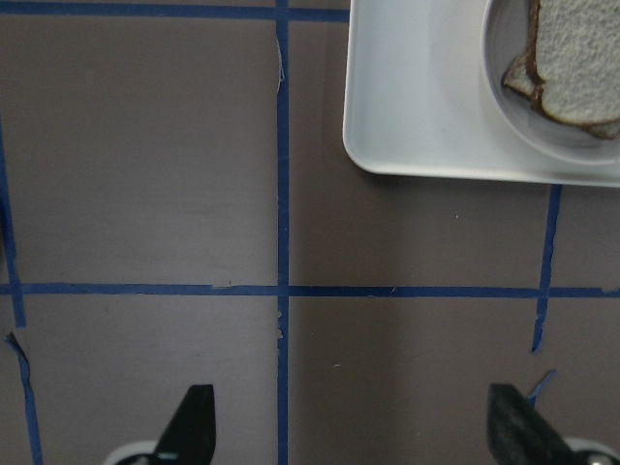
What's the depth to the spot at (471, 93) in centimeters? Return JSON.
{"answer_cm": 37.8}
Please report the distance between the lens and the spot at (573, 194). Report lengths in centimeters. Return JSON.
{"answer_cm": 39.9}
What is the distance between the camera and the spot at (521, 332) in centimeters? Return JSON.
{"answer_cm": 42.2}
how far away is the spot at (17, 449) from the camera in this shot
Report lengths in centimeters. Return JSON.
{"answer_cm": 43.8}
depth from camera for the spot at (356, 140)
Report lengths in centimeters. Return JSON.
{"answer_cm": 38.3}
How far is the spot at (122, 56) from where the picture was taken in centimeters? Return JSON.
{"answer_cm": 36.9}
